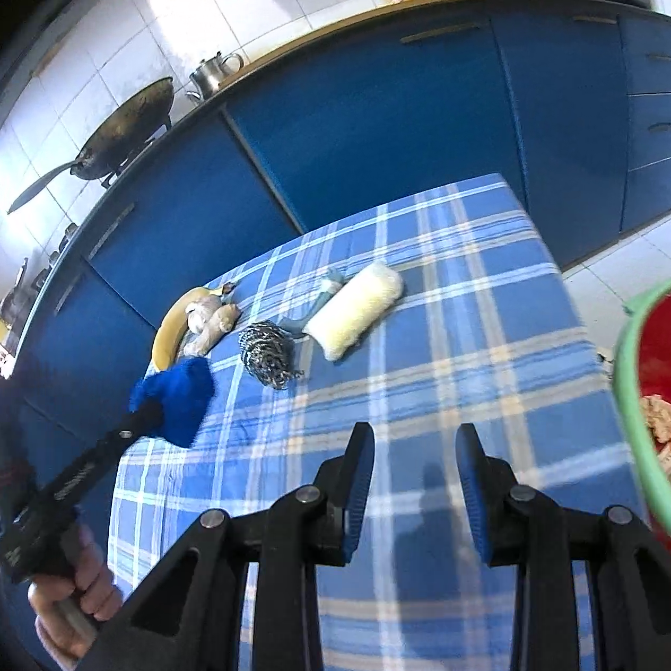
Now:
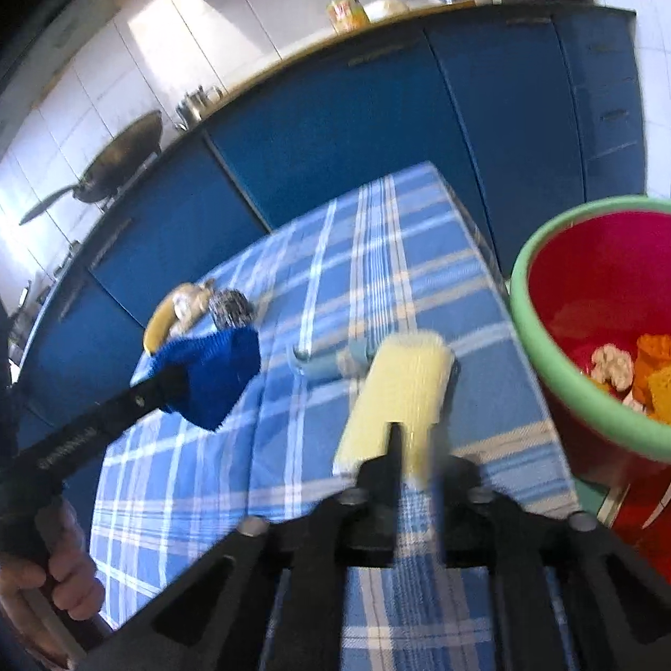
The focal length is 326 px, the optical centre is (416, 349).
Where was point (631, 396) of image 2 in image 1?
[669, 448]
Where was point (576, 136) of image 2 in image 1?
[624, 144]
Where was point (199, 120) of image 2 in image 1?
[216, 91]
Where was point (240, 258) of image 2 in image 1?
[265, 263]
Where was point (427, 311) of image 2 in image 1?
[537, 412]
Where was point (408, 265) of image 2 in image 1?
[504, 335]
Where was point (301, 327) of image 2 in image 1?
[367, 397]
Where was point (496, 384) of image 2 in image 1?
hidden
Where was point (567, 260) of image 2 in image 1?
[652, 329]
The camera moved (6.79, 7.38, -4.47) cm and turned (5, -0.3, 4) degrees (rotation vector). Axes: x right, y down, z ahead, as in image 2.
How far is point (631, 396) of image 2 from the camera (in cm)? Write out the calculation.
Same point in image 1: (669, 448)
Lens distortion: too large to triangulate
Estimated depth ≈ 36.0 cm
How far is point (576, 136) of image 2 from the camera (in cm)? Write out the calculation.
Same point in image 1: (624, 144)
Lens distortion: too large to triangulate
Estimated depth ≈ 69.6 cm
